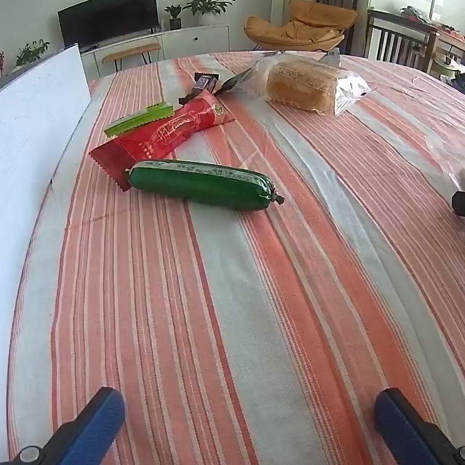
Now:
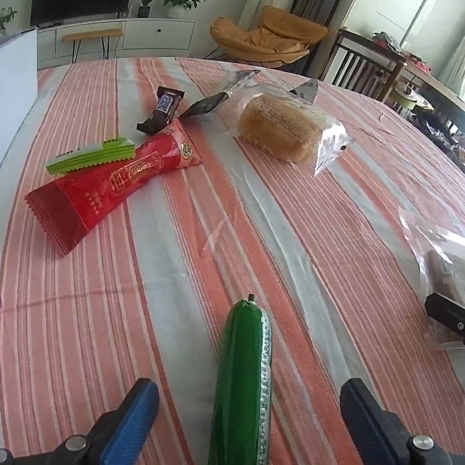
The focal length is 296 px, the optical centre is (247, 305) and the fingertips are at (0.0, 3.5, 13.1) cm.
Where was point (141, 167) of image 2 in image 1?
[181, 122]
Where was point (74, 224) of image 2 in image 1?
[130, 164]
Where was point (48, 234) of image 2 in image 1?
[110, 176]
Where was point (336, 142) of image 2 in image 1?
[355, 89]
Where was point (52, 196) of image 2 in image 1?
[112, 150]
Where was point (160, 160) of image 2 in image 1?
[196, 116]
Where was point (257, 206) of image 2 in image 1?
[286, 141]
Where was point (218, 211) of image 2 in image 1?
[251, 146]
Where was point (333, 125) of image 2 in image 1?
[350, 76]
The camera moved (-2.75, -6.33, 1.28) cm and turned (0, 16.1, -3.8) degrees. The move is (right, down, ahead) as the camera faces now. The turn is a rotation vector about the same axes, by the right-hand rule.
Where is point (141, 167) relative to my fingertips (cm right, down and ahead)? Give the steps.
Match in image 1: (181, 122)
Lens distortion: too large to triangulate
Depth ≈ 16.3 cm
Right of the camera ≈ -6.6 cm
Down from the camera ≈ -8.7 cm
Offset = (right, down, depth) - fingertips = (-6.6, -8.7, 16.3) - (0.0, 3.5, 13.1) = (-6.6, -12.2, 3.2) cm
Would the fingertips close on that exact spot? no
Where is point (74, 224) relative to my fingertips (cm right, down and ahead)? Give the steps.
Match in image 1: (130, 164)
Lens distortion: too large to triangulate
Depth ≈ 14.1 cm
Right of the camera ≈ -9.7 cm
Down from the camera ≈ -4.5 cm
Offset = (right, down, depth) - fingertips = (-9.7, -4.5, 14.1) - (0.0, 3.5, 13.1) = (-9.7, -8.0, 1.0) cm
Would the fingertips close on that exact spot? no
